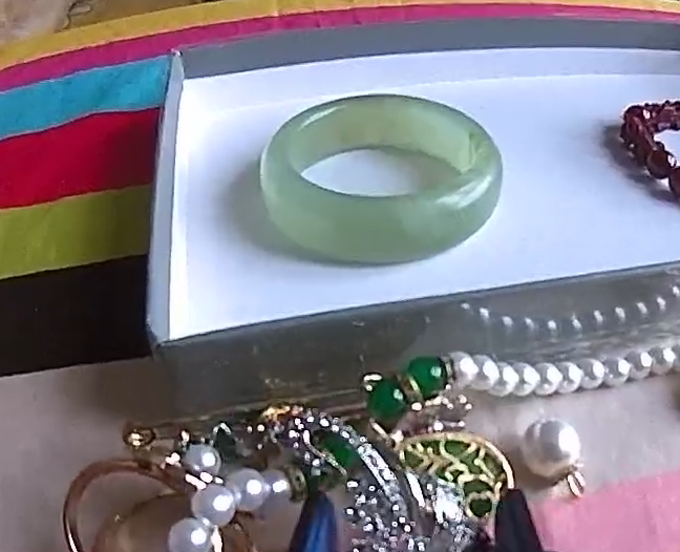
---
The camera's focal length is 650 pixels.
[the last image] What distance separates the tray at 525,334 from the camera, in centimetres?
15.3cm
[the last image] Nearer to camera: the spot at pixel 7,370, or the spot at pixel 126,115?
the spot at pixel 7,370
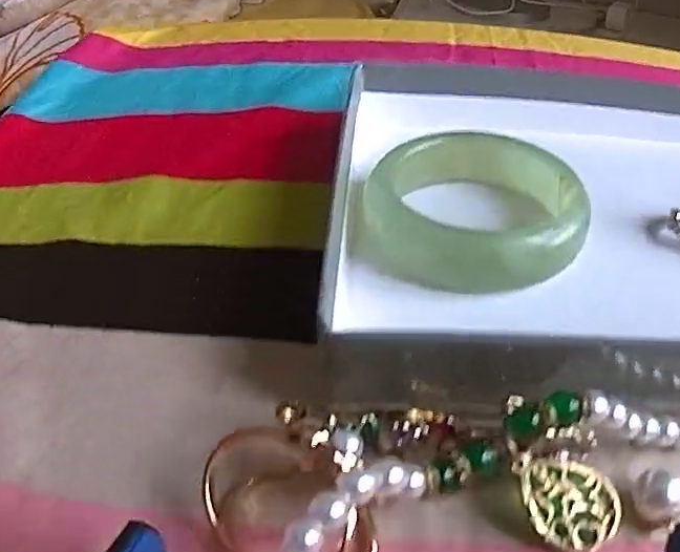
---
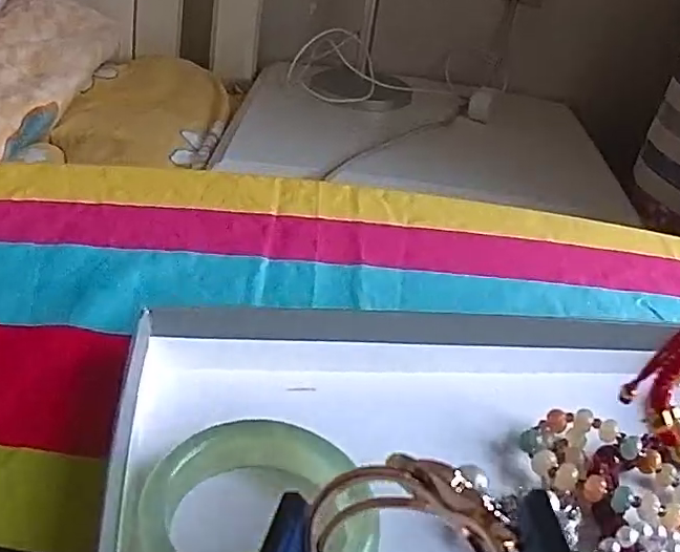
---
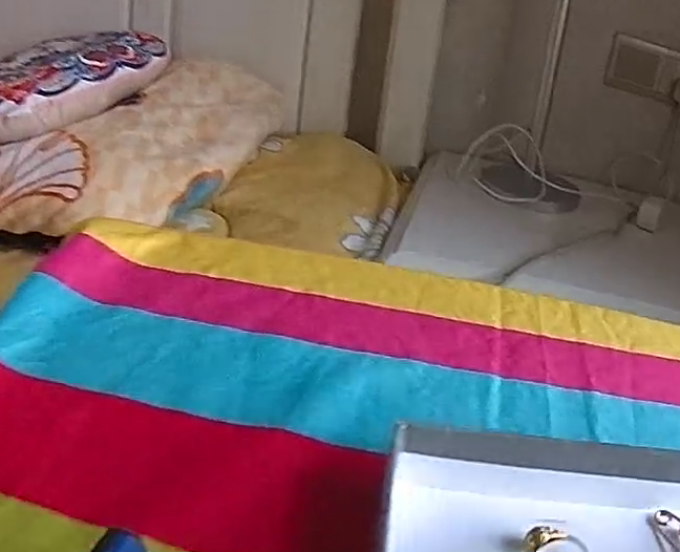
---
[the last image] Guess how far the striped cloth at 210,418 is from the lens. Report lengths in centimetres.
26.5cm
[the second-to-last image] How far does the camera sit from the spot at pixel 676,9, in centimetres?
91.5cm
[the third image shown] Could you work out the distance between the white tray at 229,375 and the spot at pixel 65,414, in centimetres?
6.9cm
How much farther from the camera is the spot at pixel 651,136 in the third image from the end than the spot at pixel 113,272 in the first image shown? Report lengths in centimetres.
7.5cm
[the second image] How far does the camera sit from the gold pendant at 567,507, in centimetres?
13.4cm
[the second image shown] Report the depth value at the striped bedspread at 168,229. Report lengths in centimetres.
24.3cm
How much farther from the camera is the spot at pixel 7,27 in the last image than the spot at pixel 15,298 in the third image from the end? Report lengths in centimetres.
85.4cm
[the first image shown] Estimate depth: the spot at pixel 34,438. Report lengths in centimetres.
15.6cm
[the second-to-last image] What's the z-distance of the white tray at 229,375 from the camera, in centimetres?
25.5cm
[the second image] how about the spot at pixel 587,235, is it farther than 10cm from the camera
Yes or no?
yes
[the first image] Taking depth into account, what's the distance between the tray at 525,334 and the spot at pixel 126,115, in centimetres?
21.5cm
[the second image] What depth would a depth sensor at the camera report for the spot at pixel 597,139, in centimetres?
27.8cm
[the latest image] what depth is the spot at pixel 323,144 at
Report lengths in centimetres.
96.0cm
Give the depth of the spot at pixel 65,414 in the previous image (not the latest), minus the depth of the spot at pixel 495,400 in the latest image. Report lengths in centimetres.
-4.9cm
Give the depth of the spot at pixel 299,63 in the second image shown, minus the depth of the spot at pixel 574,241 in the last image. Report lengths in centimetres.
-40.6cm
